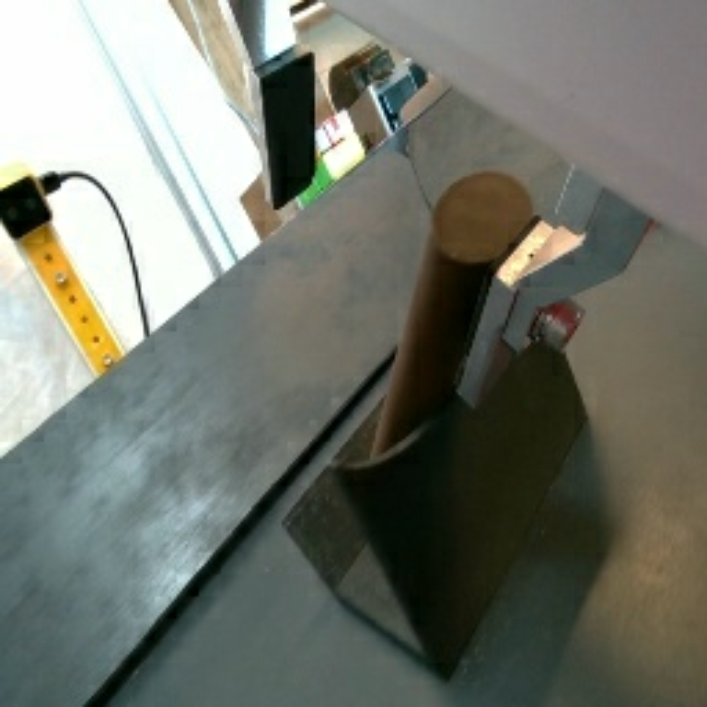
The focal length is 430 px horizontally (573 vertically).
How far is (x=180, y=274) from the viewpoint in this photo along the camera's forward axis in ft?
1.84

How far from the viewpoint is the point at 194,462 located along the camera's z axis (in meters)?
0.37

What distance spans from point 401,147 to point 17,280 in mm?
496

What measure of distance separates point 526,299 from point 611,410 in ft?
0.40

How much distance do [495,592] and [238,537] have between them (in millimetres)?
236

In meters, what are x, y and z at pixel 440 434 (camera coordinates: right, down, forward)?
(0.035, 0.022, 0.159)

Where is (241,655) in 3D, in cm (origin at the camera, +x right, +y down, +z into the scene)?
(-5.8, 12.5, 24.0)

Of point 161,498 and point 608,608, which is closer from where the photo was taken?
point 608,608

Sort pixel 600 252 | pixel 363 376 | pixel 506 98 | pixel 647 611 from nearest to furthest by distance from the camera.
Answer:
1. pixel 506 98
2. pixel 600 252
3. pixel 647 611
4. pixel 363 376

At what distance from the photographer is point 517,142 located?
0.43m

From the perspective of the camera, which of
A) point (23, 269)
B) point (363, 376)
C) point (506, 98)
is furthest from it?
point (23, 269)

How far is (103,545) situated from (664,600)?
36.0cm

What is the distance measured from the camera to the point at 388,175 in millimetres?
581

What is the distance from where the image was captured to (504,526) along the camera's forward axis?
175mm

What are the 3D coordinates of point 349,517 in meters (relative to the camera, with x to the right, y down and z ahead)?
(0.002, 0.066, 0.236)

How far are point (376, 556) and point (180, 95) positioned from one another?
550 millimetres

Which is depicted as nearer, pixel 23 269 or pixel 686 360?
pixel 686 360

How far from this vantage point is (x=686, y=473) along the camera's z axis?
0.511 ft

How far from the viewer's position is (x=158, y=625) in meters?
0.31

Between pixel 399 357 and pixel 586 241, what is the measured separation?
0.07m

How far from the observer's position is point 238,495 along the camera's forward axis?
0.36 metres

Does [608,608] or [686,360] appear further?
[686,360]

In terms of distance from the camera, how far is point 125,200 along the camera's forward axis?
536mm
